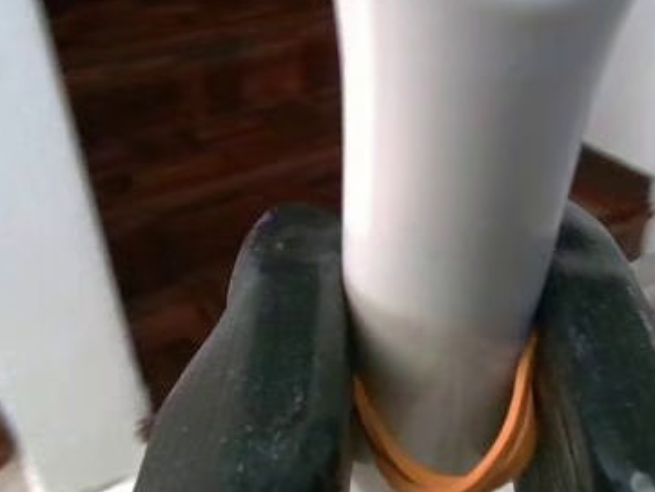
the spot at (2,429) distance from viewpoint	110.9 centimetres
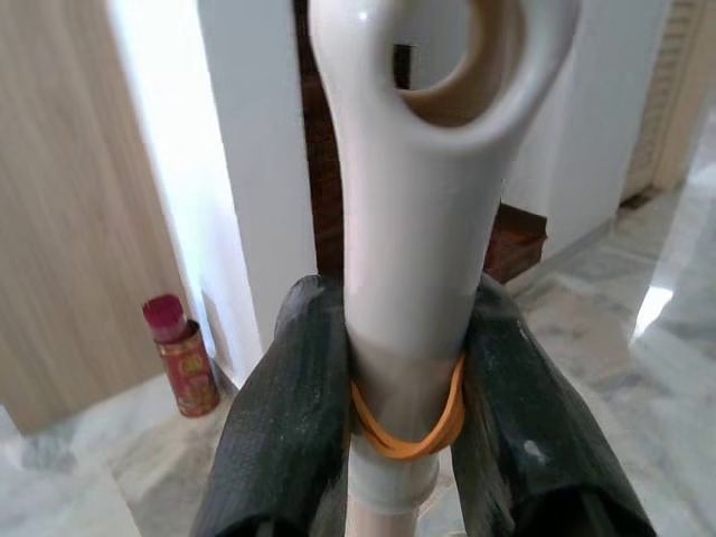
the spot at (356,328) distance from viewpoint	7.0 centimetres
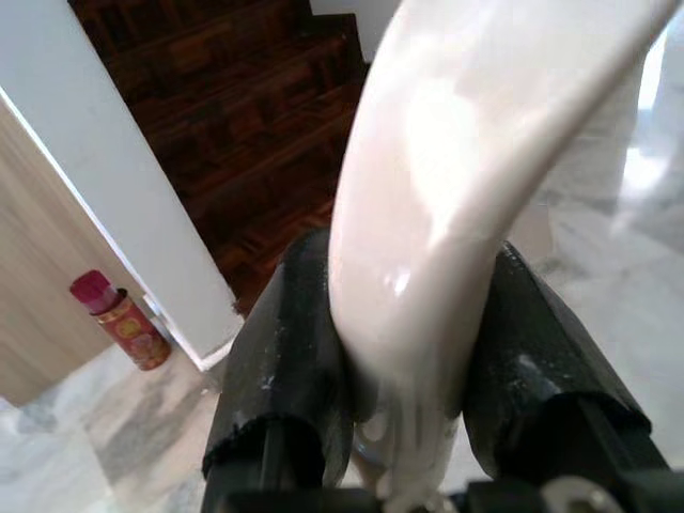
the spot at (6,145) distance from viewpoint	96.7 centimetres
